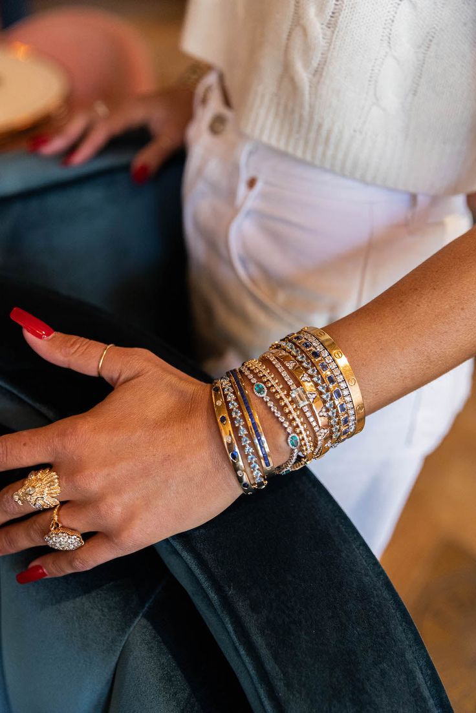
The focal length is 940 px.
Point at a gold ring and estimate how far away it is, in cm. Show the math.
Location: (39, 490)
Edges: (15, 502), (57, 479)
Size in pixels = sqrt((57 - 15)^2 + (502 - 479)^2) = 48 px
Physical size ≈ 2.4 cm
Distance = focal length * physical size / size in pixels = 940 * 2.4 / 48 = 47.0 cm
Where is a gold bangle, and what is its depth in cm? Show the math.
Location: (229, 438)
Edges: (213, 383), (247, 493)
Size in pixels = sqrt((247 - 213)^2 + (493 - 383)^2) = 115 px
Physical size ≈ 5.8 cm
Distance = focal length * physical size / size in pixels = 940 * 5.8 / 115 = 47.4 cm
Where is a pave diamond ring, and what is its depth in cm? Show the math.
Location: (62, 535)
Edges: (50, 524), (76, 549)
Size in pixels = sqrt((76 - 50)^2 + (549 - 524)^2) = 36 px
Physical size ≈ 1.8 cm
Distance = focal length * physical size / size in pixels = 940 * 1.8 / 36 = 47.0 cm
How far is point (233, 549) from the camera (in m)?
0.470
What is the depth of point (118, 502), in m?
0.462
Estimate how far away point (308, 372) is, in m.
0.480
